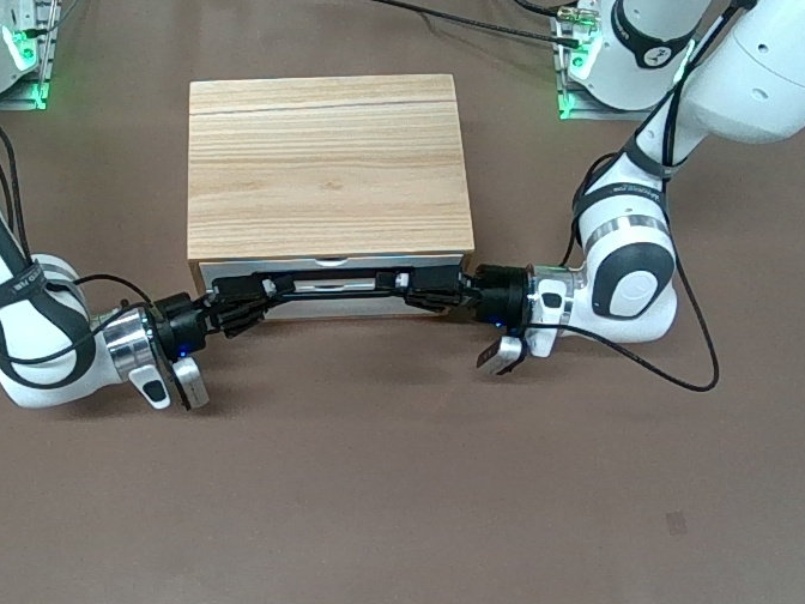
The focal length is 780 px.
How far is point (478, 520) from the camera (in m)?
1.048
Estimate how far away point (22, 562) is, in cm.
103.1
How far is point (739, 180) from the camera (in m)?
1.214
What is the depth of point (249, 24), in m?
1.309
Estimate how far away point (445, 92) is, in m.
1.014
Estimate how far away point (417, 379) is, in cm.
111.3
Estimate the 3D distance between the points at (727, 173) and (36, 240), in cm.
107.4
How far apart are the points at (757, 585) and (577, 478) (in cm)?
26.0
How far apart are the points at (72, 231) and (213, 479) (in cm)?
44.6
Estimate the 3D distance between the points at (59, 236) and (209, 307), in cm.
38.6
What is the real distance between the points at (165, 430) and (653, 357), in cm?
70.4
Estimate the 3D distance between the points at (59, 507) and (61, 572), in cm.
8.6
